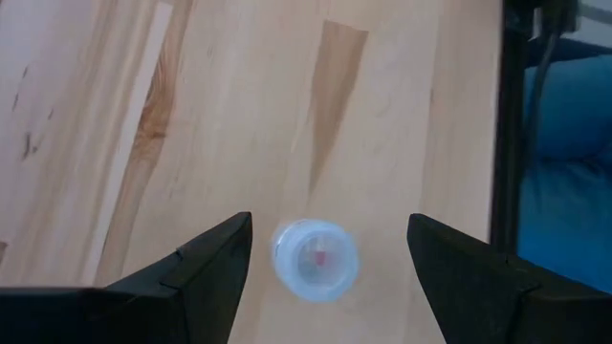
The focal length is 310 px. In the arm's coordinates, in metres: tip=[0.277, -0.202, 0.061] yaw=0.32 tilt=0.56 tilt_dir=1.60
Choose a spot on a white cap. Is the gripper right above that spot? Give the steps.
White cap: pixel (316, 259)
Spot straight below the gripper: (300, 230)
Offset right in the picture ≈ 0.008 m
Offset up in the picture ≈ -0.016 m
Picture right, in the arm's axes = (cos(yaw), sin(yaw)) = (cos(0.32), sin(0.32)) = (0.949, 0.315)
Picture up, in the arm's axes = (-sin(yaw), cos(yaw)) = (-0.315, 0.949)
Move = offset right · picture right + offset up · picture up = 0.008 · (0.949, 0.315) + (-0.016) · (-0.315, 0.949) = (0.013, -0.013) m
Target = tip + move = (0.277, -0.202) + (0.013, -0.013) = (0.290, -0.215) m
Length of the move = √(0.013² + (-0.013)²) = 0.018 m
Lined up (within 0.02 m)? 0.018 < 0.02, so yes
